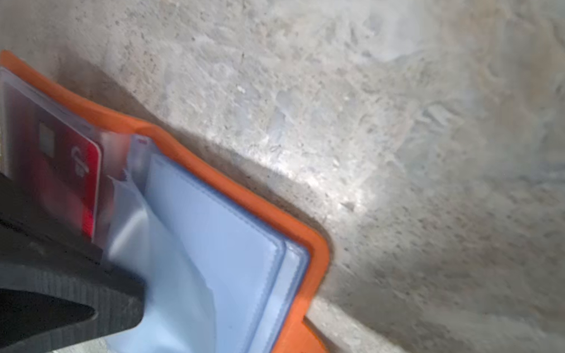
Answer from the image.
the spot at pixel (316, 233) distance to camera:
108 millimetres
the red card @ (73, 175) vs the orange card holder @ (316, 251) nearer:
The orange card holder
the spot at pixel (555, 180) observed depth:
79 millimetres
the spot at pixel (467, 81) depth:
81 millimetres
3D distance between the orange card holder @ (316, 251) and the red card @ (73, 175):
89 millimetres
